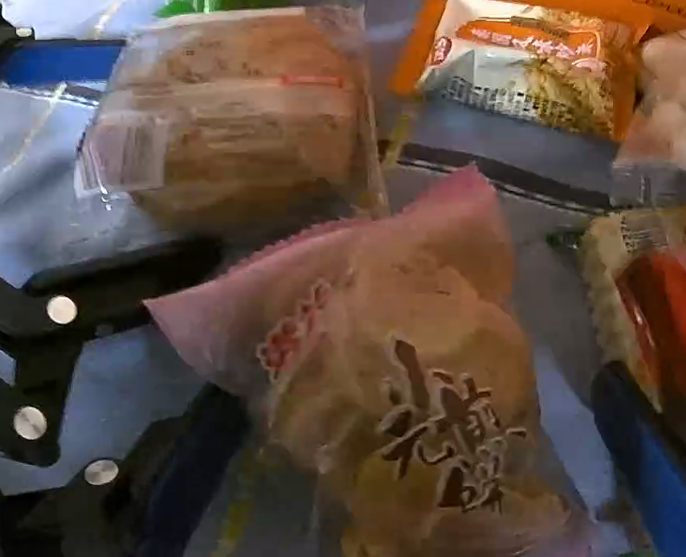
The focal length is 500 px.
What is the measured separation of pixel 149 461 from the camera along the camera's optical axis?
0.308 feet

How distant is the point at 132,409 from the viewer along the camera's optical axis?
0.124 meters

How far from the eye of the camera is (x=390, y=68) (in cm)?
14.3

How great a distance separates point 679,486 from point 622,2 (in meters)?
0.124

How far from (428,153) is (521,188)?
1.10 inches

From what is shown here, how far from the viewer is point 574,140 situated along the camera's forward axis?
0.421 ft

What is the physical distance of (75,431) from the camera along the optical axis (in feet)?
0.409

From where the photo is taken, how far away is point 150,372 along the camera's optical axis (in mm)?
127

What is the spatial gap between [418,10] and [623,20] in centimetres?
6.7

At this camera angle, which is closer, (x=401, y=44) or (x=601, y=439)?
(x=601, y=439)

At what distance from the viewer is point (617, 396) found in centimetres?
8.6

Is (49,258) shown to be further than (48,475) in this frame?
Yes

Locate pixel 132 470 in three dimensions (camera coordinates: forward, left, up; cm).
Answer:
(9.1, 4.5, -4.0)

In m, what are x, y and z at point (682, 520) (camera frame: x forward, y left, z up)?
(0.060, -0.053, -0.042)

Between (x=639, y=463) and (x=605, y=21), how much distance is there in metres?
0.121

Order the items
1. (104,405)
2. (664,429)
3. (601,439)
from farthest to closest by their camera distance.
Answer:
(104,405)
(601,439)
(664,429)

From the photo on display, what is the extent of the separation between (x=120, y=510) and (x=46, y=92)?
0.572ft

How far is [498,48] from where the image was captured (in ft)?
0.425

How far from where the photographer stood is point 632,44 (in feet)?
0.378

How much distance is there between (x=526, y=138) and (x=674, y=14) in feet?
0.193

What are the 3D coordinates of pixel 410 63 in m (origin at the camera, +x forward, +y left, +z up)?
(0.142, -0.020, 0.066)

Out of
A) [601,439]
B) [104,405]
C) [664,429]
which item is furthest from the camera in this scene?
[104,405]
